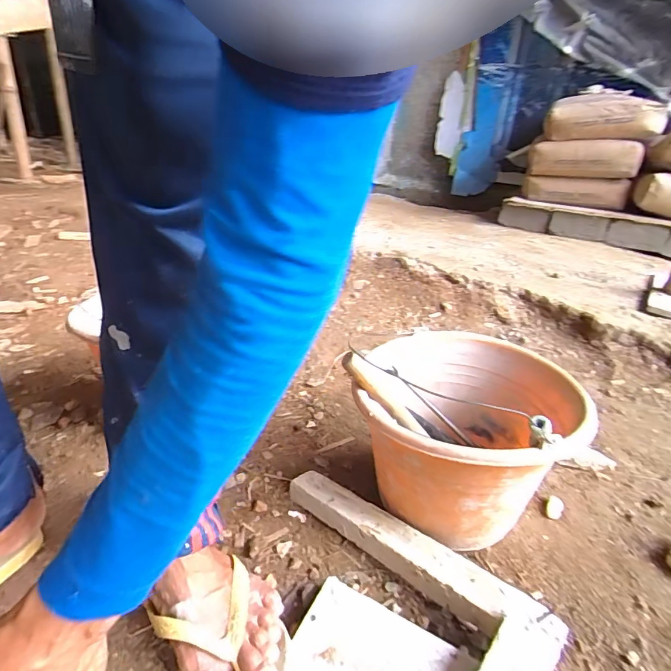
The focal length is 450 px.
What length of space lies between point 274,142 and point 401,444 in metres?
0.369

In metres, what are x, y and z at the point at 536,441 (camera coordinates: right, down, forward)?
(0.210, 0.110, 0.466)

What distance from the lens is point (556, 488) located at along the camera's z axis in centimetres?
66.8

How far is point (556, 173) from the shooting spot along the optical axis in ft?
7.044

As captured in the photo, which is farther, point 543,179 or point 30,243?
point 543,179

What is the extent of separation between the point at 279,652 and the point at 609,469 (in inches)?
22.63

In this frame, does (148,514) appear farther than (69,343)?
No

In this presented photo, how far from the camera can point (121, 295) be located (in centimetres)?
36.4

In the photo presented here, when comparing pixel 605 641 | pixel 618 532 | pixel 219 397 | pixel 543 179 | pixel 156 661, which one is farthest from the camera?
pixel 543 179

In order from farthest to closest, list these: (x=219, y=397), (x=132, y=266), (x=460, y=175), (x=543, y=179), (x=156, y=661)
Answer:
(x=460, y=175) > (x=543, y=179) > (x=156, y=661) > (x=132, y=266) > (x=219, y=397)

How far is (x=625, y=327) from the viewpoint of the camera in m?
1.105

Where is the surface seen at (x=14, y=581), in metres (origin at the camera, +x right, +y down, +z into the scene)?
(-0.352, 0.270, 0.489)

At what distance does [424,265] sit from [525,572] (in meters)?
0.882

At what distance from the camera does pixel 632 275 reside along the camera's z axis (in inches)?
55.68

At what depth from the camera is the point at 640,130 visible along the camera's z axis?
2244mm

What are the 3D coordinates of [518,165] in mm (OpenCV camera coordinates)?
(1042, -972, 2545)

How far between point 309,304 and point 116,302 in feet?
0.760

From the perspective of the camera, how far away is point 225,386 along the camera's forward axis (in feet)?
0.708

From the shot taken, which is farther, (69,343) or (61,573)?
(69,343)

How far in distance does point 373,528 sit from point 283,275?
0.439 metres

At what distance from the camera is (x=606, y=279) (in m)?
1.570

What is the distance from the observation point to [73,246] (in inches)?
53.74

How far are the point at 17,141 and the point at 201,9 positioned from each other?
2.620 metres
